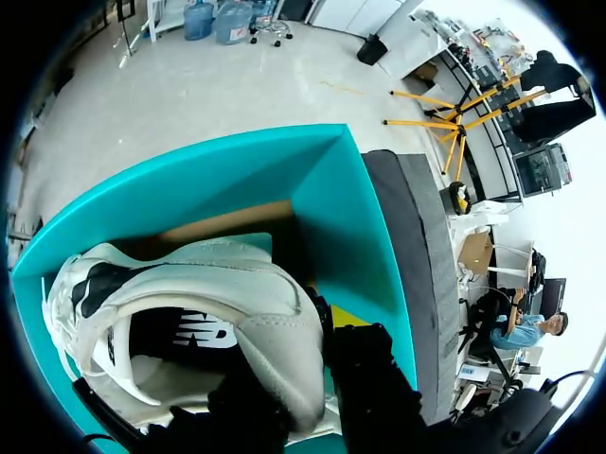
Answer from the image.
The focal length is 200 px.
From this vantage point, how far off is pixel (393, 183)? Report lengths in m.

0.299 metres

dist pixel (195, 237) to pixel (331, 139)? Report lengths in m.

0.167 metres

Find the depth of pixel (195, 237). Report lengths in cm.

18.3 centimetres

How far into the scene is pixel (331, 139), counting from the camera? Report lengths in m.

0.108 metres

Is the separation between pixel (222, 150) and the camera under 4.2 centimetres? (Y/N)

N

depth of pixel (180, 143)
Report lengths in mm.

838 millimetres

